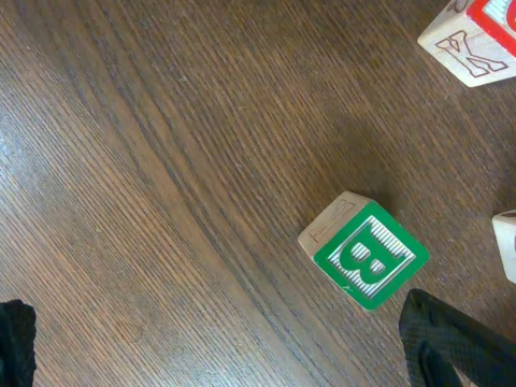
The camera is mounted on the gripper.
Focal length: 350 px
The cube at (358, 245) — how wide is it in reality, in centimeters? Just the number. 4.9
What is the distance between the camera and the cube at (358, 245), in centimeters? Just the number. 15.7
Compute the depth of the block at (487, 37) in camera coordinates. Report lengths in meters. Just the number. 0.145
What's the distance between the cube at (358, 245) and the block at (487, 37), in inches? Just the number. 4.0
